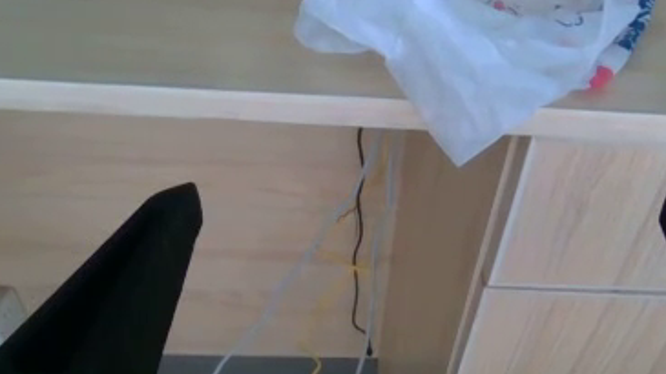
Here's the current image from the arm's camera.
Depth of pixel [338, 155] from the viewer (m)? Looking through the camera, pixel [338, 155] is about 0.850 meters away.
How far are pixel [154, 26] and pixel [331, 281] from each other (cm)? The actual distance between pixel [154, 26] and pixel [331, 281] is close to 70.4 centimeters.
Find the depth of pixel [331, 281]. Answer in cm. Looking through the camera, pixel [331, 281] is about 100.9 centimeters away.
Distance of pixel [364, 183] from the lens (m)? Measured from the camera, pixel [364, 183] is 0.857 meters away.
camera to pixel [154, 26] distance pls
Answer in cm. Pixel [154, 26] sits 36.0 centimeters from the camera.
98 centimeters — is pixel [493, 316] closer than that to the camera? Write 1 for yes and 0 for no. 1
